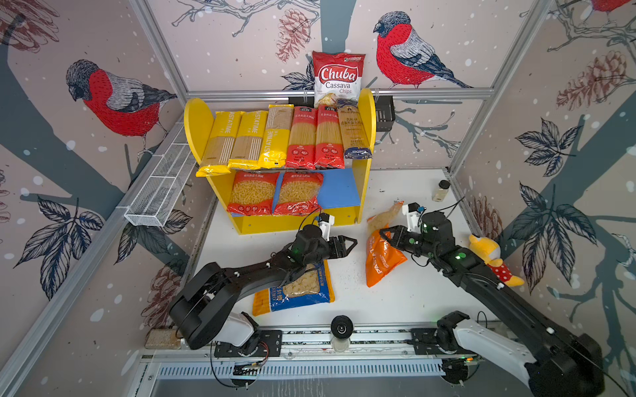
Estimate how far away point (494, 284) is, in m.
0.50
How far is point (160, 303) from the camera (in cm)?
81.2
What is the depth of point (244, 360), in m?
0.73
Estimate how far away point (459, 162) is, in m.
1.22
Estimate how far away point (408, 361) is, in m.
0.72
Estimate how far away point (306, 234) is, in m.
0.66
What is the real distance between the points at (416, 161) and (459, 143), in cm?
21.2
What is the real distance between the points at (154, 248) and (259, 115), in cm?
56.1
